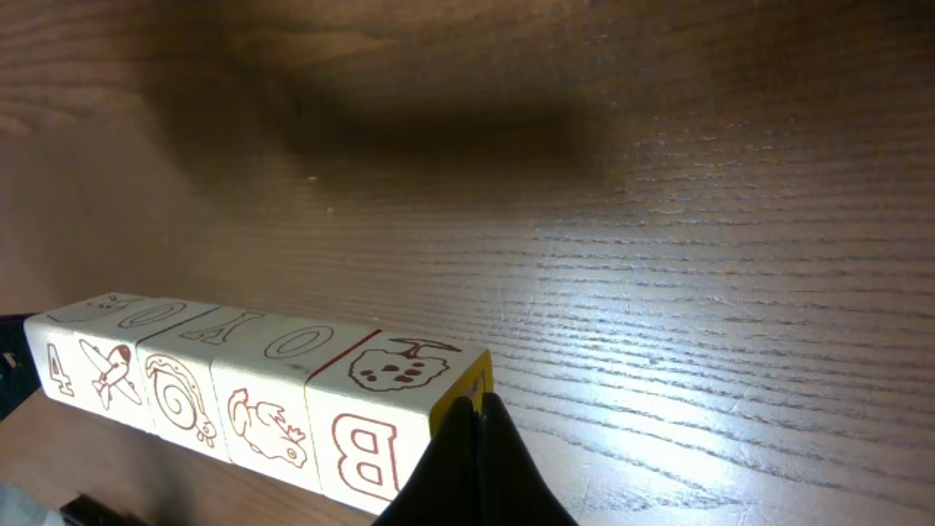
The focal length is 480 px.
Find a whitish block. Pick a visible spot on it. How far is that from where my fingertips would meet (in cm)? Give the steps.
Where the fingertips would meet: at (462, 435), depth ≈ 9.5 cm
Whitish block: at (382, 395), depth ≈ 9.7 cm
Forward = object depth - fingertip depth = 9.7 - 9.5 = 0.2 cm
Right of the fingertips ≈ -1.6 cm
Down from the fingertips ≈ -0.7 cm
Total distance = √(forward² + right² + down²) = √(0.2² + (-1.6)² + (-0.7)²) = 1.8 cm
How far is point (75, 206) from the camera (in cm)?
34.9
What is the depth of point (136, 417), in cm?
13.8
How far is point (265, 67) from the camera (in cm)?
22.4
